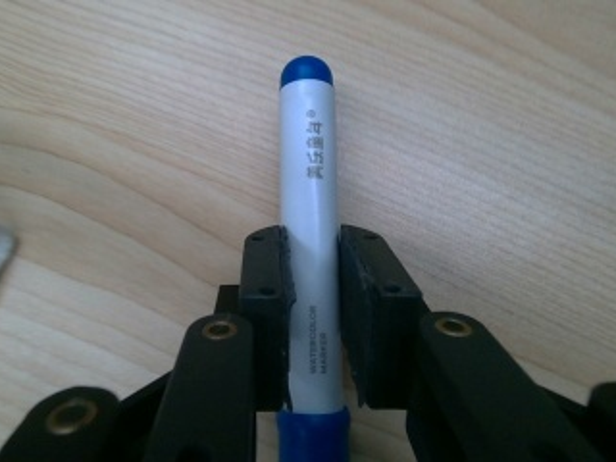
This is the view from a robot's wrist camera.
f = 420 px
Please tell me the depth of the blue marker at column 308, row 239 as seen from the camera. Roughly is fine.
0.09 m
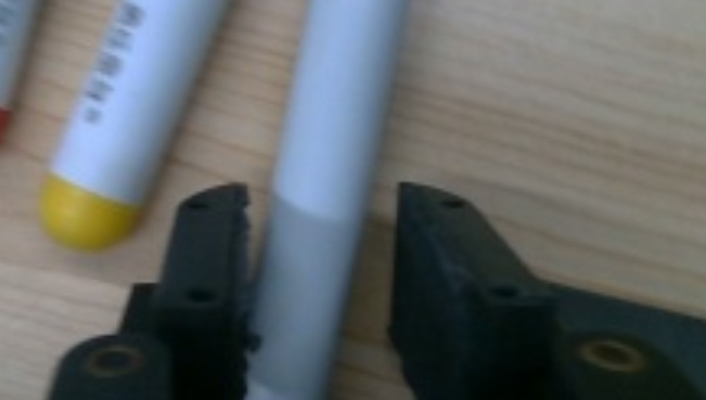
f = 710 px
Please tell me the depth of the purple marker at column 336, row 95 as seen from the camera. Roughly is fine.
0.10 m
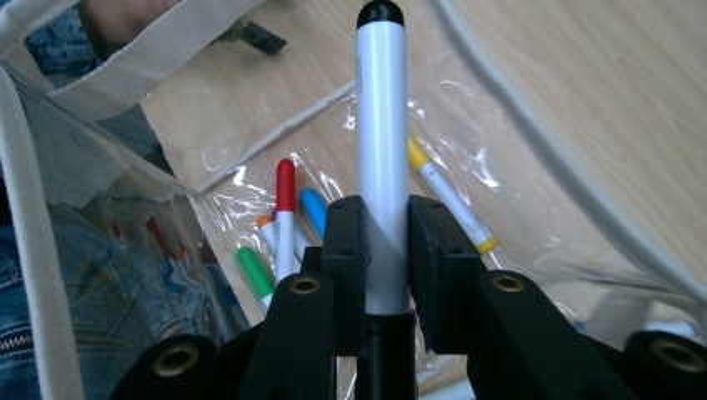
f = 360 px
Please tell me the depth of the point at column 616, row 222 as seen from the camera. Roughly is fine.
0.10 m
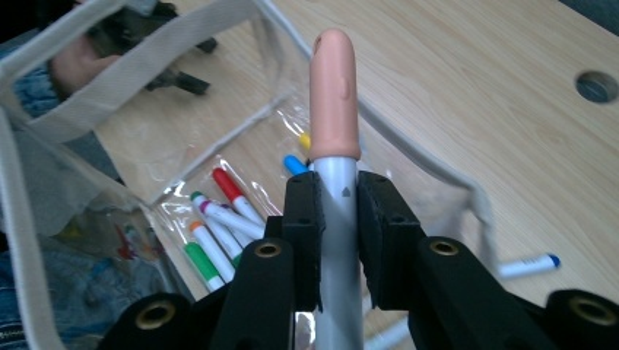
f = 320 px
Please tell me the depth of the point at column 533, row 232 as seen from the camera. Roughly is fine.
0.32 m
